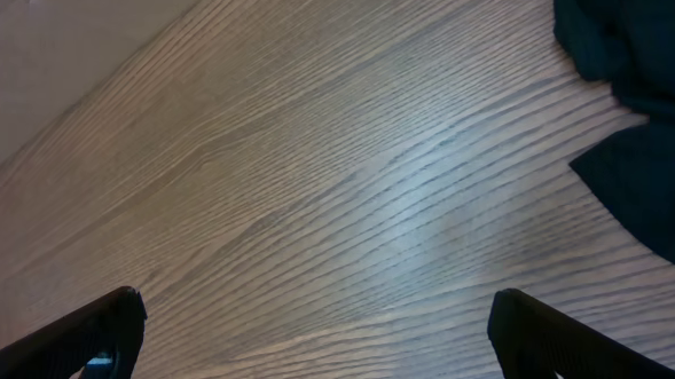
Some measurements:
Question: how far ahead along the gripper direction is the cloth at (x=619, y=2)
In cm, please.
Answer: ~19.7 cm.

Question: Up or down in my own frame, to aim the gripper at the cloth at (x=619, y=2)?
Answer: Up.

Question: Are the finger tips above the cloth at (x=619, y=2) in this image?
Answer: No.

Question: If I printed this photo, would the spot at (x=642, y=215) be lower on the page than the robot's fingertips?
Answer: No.

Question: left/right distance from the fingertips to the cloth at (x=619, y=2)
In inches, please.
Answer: Right by 7.8 in.

